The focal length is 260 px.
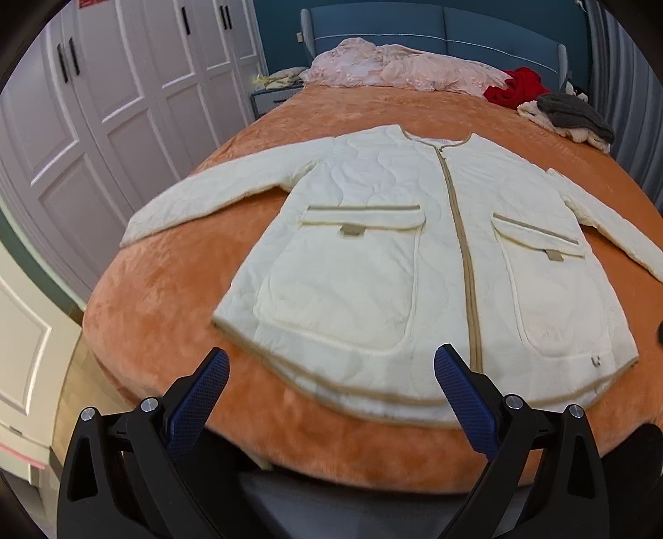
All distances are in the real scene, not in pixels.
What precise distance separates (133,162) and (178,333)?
1.062m

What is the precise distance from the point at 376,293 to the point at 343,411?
115 millimetres

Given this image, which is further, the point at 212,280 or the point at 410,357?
the point at 212,280

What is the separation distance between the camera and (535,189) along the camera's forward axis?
1.094 ft

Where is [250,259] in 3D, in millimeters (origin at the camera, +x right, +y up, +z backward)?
(-100, 23, -299)

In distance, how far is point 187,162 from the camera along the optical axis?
3.705ft

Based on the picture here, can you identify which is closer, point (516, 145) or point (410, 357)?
point (410, 357)

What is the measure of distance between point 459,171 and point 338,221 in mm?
259

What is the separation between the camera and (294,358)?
0.702ft

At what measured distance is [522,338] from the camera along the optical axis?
0.195 m

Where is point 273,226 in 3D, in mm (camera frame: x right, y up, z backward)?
(-81, 71, -337)

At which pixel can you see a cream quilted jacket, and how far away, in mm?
(394, 257), 273 mm

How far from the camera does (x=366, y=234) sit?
0.979 feet

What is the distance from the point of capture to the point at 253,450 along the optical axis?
0.191 metres

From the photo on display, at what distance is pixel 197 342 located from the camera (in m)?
0.250

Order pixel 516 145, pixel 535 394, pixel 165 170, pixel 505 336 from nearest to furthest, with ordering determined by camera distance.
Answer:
pixel 535 394 → pixel 505 336 → pixel 516 145 → pixel 165 170

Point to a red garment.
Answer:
[514, 85]

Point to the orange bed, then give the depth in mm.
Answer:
(158, 299), 293 mm

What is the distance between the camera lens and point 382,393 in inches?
7.44

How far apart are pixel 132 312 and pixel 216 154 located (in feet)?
1.665
